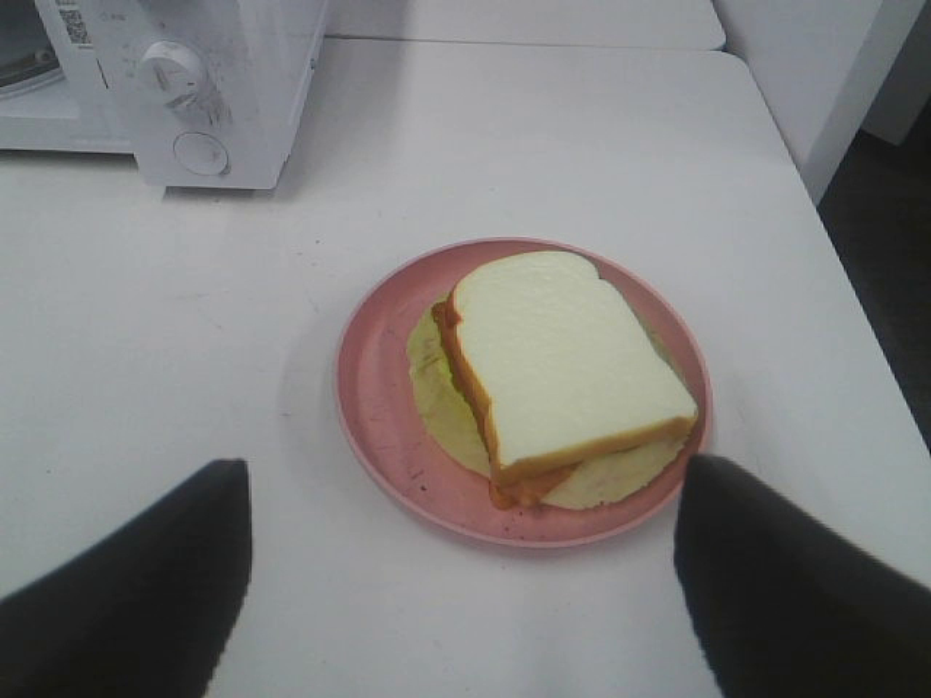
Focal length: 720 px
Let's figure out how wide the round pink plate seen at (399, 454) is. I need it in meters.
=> I'd put it at 0.203 m.
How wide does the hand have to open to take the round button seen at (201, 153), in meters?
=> Around 0.035 m, I'd say.
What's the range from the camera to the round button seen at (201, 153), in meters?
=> 0.491 m from the camera.
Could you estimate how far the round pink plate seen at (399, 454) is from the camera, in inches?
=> I'd estimate 15.5 in.
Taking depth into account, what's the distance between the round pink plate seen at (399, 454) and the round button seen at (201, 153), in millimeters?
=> roughly 252 mm
